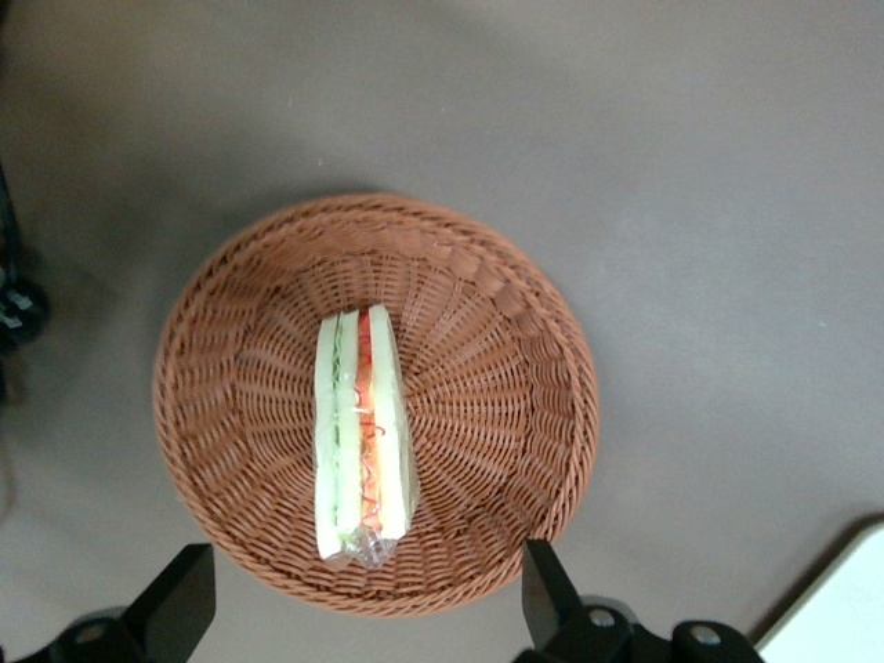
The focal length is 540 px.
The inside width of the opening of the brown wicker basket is 276 millimetres.
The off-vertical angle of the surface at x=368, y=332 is 46 deg.
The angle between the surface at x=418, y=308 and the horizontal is 4 deg.
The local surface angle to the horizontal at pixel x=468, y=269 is 62 deg.
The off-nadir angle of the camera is 12 deg.
